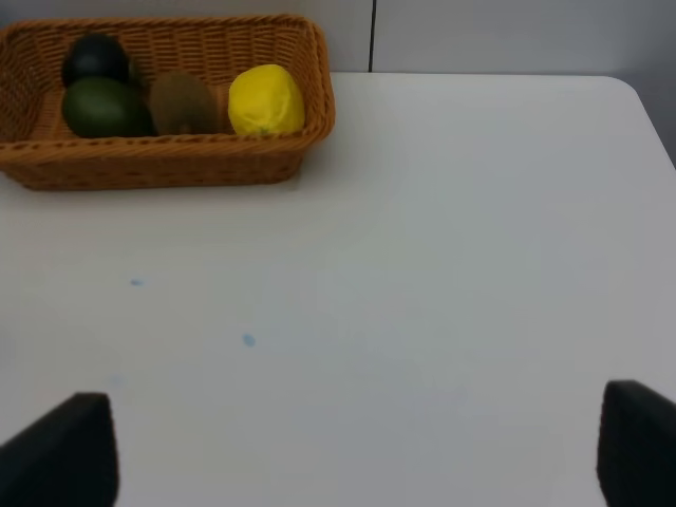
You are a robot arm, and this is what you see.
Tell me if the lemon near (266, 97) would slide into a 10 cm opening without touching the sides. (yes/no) Yes
